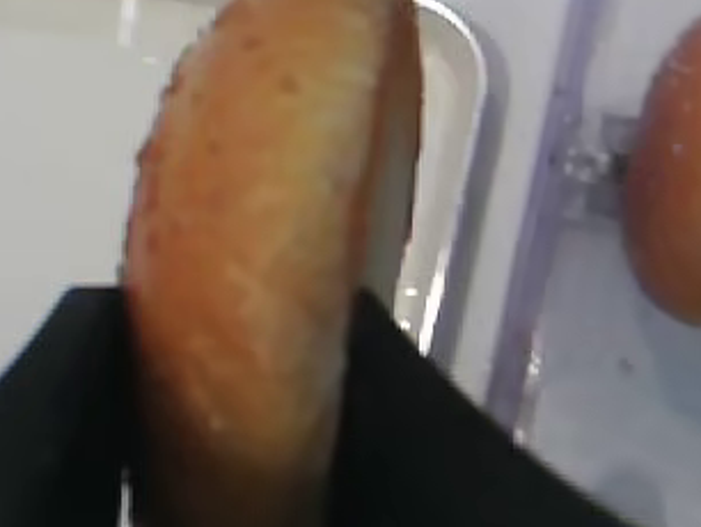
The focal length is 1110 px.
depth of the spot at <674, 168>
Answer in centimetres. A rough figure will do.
29 centimetres
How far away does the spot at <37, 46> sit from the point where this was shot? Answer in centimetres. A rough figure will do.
40 centimetres
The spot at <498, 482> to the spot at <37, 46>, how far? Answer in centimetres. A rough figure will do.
36 centimetres
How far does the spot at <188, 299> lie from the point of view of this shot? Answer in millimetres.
106 millimetres
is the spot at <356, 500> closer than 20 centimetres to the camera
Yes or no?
yes
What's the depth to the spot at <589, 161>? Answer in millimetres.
374 millimetres
